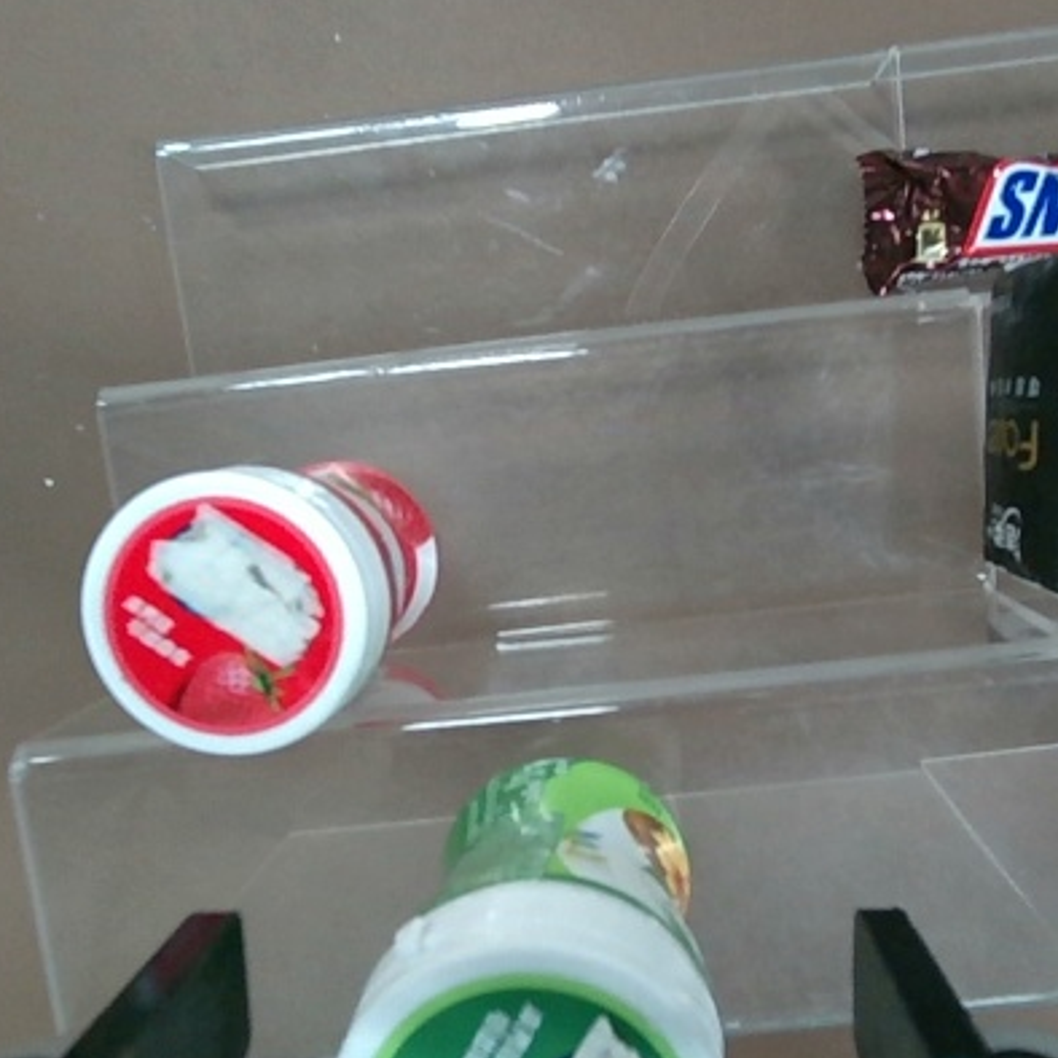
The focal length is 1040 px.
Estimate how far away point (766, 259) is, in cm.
34.9
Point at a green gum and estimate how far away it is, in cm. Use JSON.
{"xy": [530, 1048], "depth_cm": 13.6}
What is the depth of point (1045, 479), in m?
0.226
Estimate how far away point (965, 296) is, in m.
0.268
